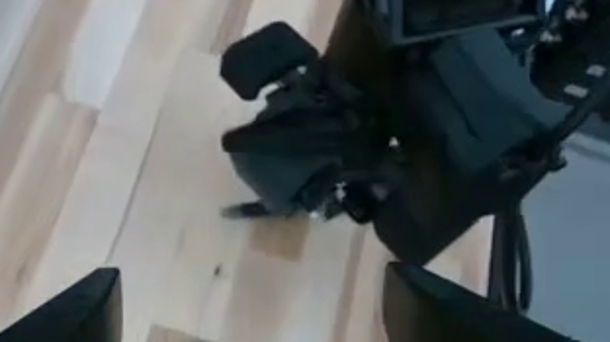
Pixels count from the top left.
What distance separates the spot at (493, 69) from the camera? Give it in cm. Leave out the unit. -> 28.4
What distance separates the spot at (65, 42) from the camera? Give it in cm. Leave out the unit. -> 49.5
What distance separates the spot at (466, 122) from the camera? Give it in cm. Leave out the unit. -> 28.1
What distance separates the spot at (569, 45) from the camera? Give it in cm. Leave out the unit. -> 76.6
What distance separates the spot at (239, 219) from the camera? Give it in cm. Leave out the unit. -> 47.3
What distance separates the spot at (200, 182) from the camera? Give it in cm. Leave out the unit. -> 47.6
